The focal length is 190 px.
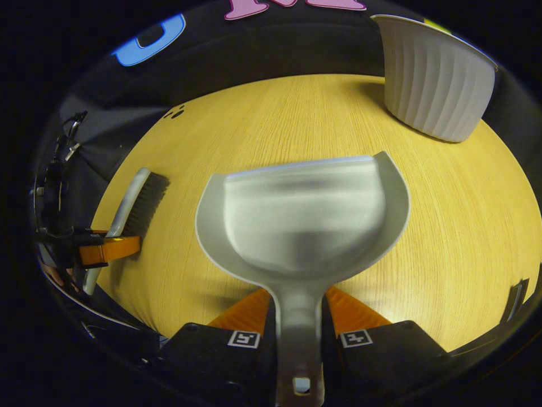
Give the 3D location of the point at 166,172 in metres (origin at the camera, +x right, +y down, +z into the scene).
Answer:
(-0.219, -0.073, 0.325)

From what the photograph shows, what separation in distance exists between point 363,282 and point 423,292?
0.073 metres

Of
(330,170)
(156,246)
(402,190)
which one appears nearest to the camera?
(402,190)

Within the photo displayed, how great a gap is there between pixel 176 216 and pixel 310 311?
0.802ft

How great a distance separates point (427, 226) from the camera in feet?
0.471

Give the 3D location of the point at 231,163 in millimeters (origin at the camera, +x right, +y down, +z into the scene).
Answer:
(-64, -71, 274)

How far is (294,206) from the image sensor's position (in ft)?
0.572

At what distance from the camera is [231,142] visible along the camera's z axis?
11.91 inches

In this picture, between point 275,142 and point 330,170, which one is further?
point 275,142

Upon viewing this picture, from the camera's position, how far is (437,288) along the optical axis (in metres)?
0.106

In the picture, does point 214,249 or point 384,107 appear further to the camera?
point 384,107

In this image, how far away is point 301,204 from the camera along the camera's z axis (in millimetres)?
173

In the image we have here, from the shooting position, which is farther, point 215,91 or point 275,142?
point 215,91

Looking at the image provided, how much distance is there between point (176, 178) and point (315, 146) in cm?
25.2

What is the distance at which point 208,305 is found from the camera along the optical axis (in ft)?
0.574

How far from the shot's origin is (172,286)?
0.198m

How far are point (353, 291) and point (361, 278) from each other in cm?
1.7

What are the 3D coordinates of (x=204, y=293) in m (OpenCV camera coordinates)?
(-0.085, 0.121, 0.184)

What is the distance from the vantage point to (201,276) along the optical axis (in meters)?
0.196

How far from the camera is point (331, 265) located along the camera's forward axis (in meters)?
0.138

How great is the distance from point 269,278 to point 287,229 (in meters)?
0.055

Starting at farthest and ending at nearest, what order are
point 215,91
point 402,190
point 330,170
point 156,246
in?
point 215,91, point 156,246, point 330,170, point 402,190

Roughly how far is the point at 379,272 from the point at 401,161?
0.170 metres
